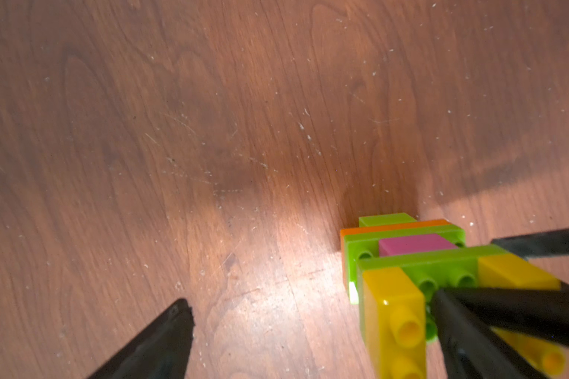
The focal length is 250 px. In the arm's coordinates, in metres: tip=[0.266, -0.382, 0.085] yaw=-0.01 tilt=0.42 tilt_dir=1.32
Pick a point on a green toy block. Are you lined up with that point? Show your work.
Green toy block: at (359, 247)
Where the gripper would land: (304, 237)
Offset right in the picture ≈ 0.025 m
Offset up in the picture ≈ 0.009 m, after correcting for the viewing angle (in raw pixels, the point is below the landing spot)
Picture right, in the arm's axes = (cos(yaw), sin(yaw)) = (cos(-0.01), sin(-0.01)) = (1.000, -0.010)
Picture up, in the arm's axes = (-sin(yaw), cos(yaw)) = (0.010, 1.000)
Move = offset right × picture right + offset up × picture up = 0.025 × (1.000, -0.010) + 0.009 × (0.010, 1.000) = (0.025, 0.009) m
Target = tip + move = (0.266, -0.382) + (0.025, 0.009) = (0.291, -0.373) m
Distance to move = √(0.025² + 0.009²) = 0.027 m
Lined up (within 0.02 m)? 0.027 ≥ 0.02, so no
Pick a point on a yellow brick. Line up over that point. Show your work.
Yellow brick: at (394, 302)
Where the gripper would land: (304, 237)
Offset right in the picture ≈ 0.022 m
Offset up in the picture ≈ 0.013 m, after correcting for the viewing angle (in raw pixels, the point is below the landing spot)
Picture right, in the arm's axes = (cos(yaw), sin(yaw)) = (cos(-0.01), sin(-0.01)) = (1.000, -0.010)
Picture up, in the arm's axes = (-sin(yaw), cos(yaw)) = (0.010, 1.000)
Move = offset right × picture right + offset up × picture up = 0.022 × (1.000, -0.010) + 0.013 × (0.010, 1.000) = (0.022, 0.013) m
Target = tip + move = (0.266, -0.382) + (0.022, 0.013) = (0.288, -0.369) m
Distance to move = √(0.022² + 0.013²) = 0.026 m
Lined up before moving (within 0.02 m)? 0.026 ≥ 0.02, so no
